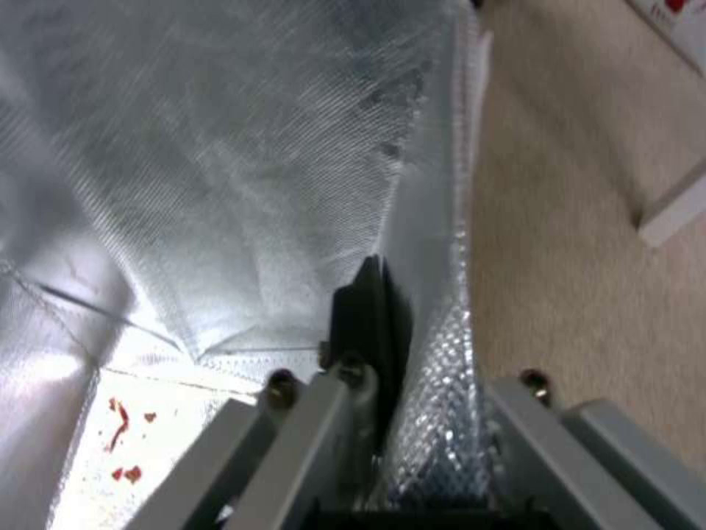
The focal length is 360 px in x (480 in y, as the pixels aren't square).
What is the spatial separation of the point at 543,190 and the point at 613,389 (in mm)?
229

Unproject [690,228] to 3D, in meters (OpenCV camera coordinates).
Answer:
(0.543, -0.047, 0.567)

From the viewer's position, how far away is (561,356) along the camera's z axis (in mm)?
401

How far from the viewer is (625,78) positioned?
73.8 cm

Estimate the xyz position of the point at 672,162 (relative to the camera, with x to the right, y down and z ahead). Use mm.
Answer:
(582, -143, 642)

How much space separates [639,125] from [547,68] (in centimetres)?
19.0

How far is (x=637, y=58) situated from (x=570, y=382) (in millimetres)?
722

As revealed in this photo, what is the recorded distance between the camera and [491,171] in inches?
20.41

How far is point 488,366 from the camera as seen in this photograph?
372mm

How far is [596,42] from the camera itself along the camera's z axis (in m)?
0.776

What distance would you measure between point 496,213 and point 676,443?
0.272 metres

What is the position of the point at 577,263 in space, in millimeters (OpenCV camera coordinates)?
(303, -3, 478)

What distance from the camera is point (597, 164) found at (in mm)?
586

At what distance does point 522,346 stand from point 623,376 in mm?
129

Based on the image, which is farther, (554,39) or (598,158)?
(554,39)

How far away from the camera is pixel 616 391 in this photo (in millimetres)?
396

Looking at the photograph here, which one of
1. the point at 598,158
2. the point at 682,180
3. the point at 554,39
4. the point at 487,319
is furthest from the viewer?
the point at 554,39

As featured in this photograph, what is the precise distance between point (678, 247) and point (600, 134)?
0.186 m

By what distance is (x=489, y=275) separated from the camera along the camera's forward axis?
1.413 feet

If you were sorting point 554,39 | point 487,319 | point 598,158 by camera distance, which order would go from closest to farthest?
point 487,319
point 598,158
point 554,39

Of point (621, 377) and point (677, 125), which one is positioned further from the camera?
point (677, 125)

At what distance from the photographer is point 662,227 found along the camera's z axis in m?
0.512

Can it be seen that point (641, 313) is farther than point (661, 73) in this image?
No
